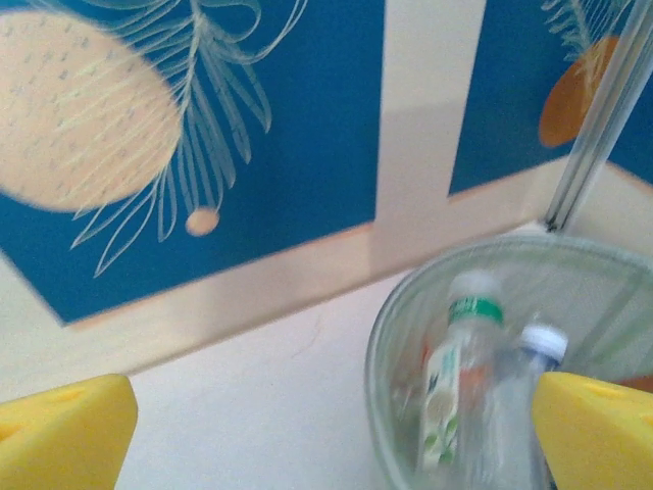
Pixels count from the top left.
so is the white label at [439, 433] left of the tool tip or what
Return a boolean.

false

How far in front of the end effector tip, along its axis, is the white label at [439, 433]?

around 0.091m

